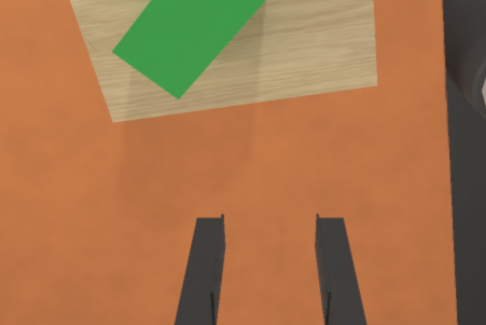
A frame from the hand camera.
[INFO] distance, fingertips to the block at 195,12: 227 millimetres
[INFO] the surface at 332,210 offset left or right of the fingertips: right by 69 millimetres
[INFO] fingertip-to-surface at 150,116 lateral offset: left by 114 millimetres
